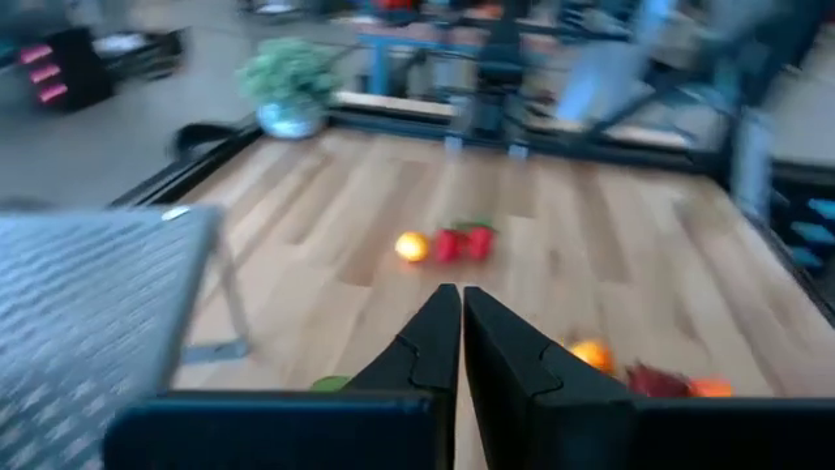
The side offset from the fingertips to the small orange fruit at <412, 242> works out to 19 mm to the left.
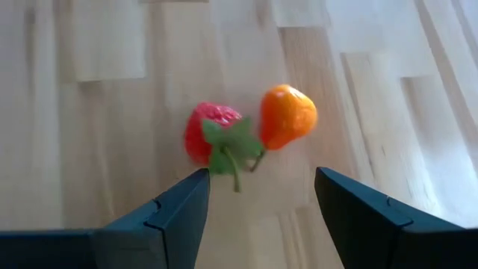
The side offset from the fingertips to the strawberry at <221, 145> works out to 21 mm to the left.
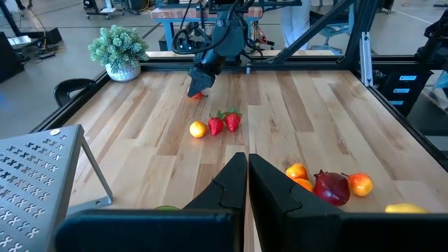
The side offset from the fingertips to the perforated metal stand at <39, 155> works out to 194 mm to the left.
